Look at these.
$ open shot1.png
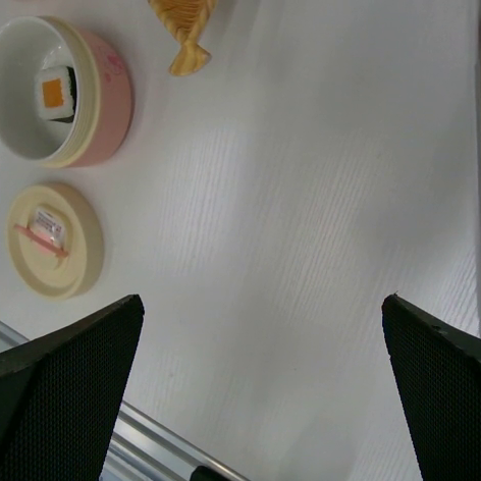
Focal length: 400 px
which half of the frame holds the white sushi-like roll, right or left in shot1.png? Left.
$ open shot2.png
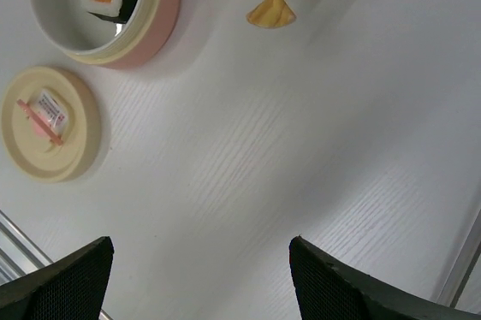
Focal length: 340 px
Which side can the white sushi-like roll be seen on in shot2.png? Left.
